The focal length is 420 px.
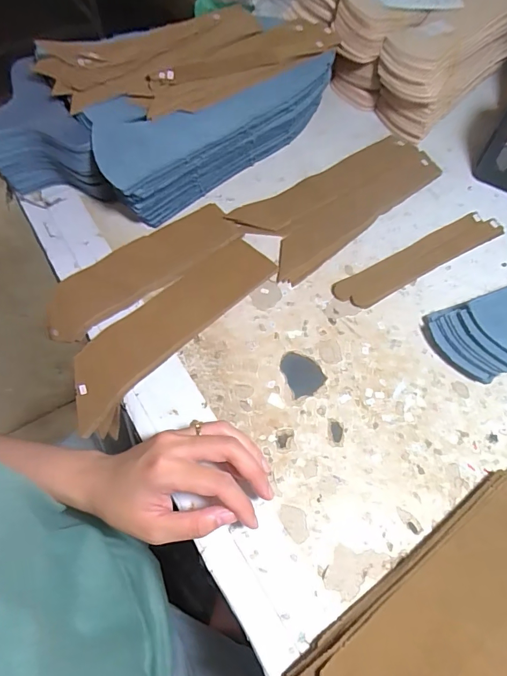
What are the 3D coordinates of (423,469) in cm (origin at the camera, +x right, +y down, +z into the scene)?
(13.9, 10.8, 33.1)

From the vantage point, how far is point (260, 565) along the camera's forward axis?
11.64 inches

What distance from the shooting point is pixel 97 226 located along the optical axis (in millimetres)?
445

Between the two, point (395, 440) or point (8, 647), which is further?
point (395, 440)

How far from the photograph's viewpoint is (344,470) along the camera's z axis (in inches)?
12.96

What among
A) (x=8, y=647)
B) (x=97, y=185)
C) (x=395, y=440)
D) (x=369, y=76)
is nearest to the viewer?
(x=8, y=647)

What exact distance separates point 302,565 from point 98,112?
44.8cm

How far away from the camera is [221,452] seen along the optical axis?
284 mm

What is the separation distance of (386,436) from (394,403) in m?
0.031

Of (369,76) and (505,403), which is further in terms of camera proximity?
(369,76)

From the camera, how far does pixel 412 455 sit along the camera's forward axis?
336 mm

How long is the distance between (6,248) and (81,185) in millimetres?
1332

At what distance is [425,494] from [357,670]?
0.434ft

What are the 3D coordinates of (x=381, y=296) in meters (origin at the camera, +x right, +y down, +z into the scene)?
(0.127, -0.039, 0.408)

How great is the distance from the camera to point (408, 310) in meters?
0.405

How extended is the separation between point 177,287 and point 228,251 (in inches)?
2.49

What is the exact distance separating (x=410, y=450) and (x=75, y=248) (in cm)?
37.2

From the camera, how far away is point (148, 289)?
402 millimetres

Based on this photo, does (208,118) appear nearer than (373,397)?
No

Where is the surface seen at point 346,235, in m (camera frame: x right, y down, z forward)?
(0.099, -0.107, 0.440)

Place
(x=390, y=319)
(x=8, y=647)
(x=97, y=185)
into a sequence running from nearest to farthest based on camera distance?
1. (x=8, y=647)
2. (x=390, y=319)
3. (x=97, y=185)

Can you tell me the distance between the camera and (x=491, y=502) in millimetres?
300

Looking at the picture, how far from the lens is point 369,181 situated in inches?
18.69
